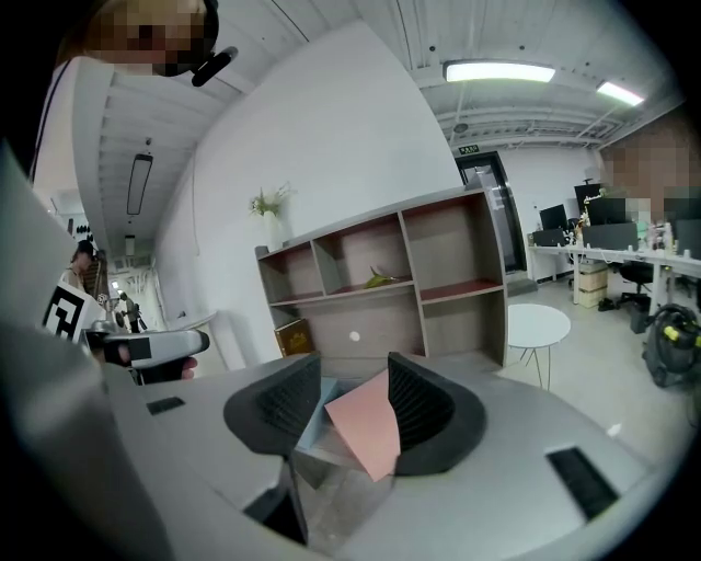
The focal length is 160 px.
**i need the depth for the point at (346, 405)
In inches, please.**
15.2 inches from the camera.

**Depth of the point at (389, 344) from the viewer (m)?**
Somewhere near 0.653 meters.

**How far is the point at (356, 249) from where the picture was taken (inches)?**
Roughly 25.2 inches from the viewpoint.

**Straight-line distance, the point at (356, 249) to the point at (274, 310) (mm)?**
About 457 millimeters, straight-line.

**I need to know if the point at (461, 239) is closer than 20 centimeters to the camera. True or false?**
False.

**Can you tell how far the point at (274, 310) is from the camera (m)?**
Around 0.698 meters.

